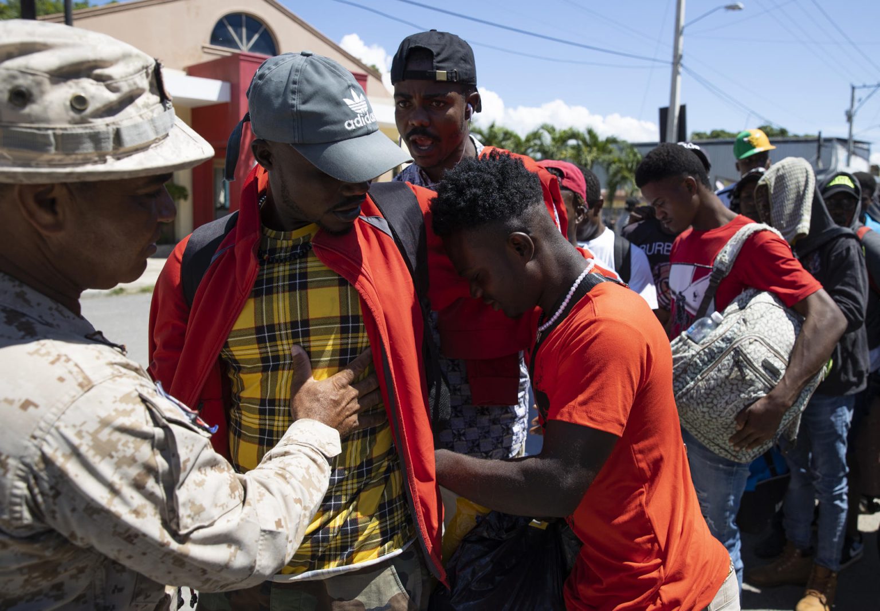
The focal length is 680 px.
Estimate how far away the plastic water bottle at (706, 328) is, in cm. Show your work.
Opposite edges: (690, 340), (720, 313)
Real size ~ 17.4 cm
Apparent size = sqrt((720 - 690)**2 + (340 - 313)**2) = 40 px
Depth = focal length * real size / apparent size = 680 * 17.4 / 40 = 295.8 cm
